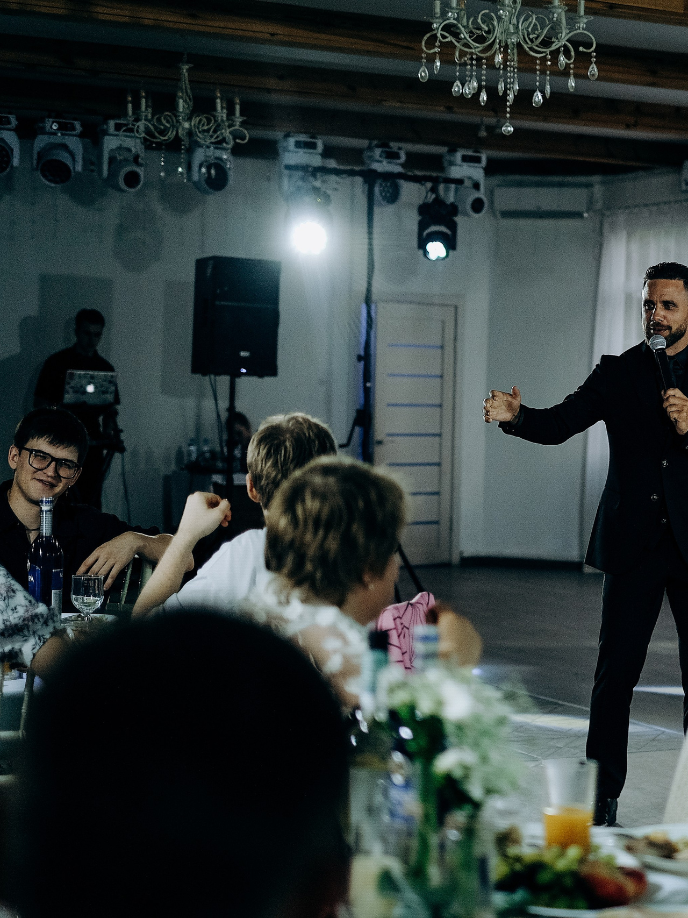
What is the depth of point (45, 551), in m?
4.827
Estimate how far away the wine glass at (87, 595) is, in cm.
487.0
